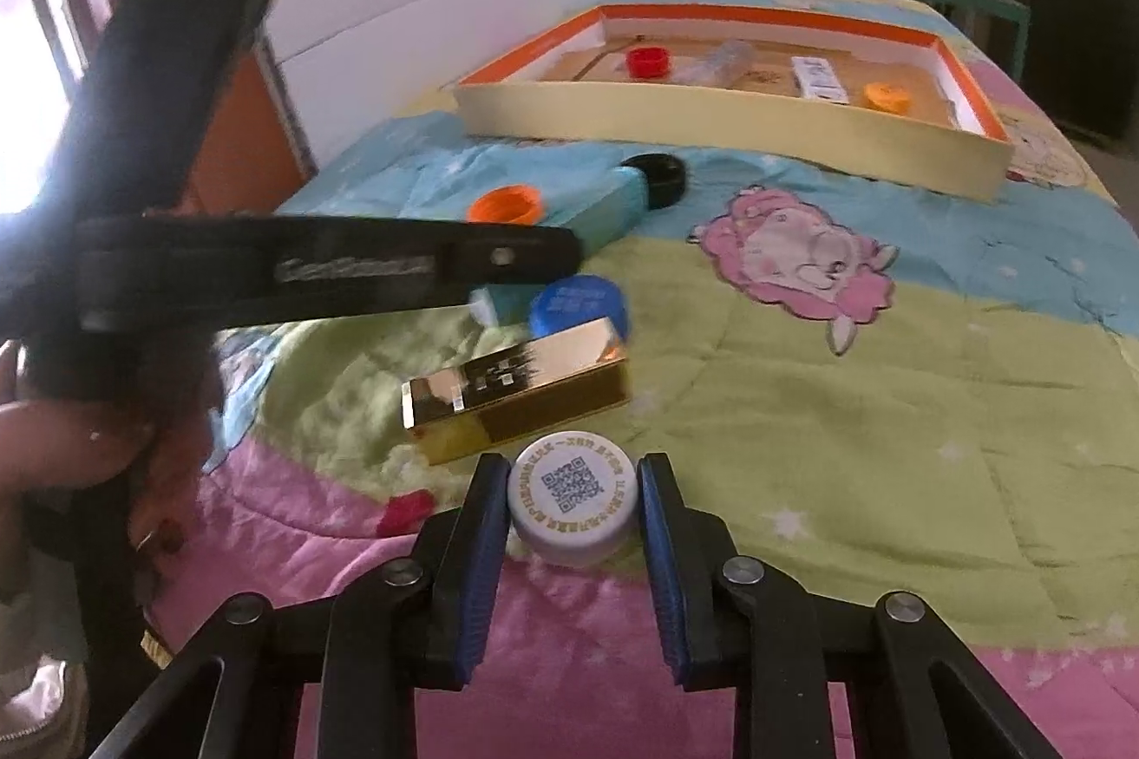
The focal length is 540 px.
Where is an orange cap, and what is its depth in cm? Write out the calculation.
Location: (517, 204)
Opposite edges: (473, 202), (542, 205)
Span in pixels = sqrt((542 - 473)^2 + (205 - 202)^2) = 69 px
Real span ≈ 3.0 cm
Distance from the camera = focal length * real span / span in pixels = 540 * 3.0 / 69 = 23.5 cm
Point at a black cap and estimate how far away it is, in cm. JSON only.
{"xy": [666, 176], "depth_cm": 22.1}
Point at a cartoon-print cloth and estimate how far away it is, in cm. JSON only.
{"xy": [951, 400], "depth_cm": 12.9}
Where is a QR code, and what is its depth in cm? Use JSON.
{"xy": [570, 486], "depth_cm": 11.4}
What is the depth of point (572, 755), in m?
0.08
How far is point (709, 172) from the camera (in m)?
0.23
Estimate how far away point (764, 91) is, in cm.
29.3
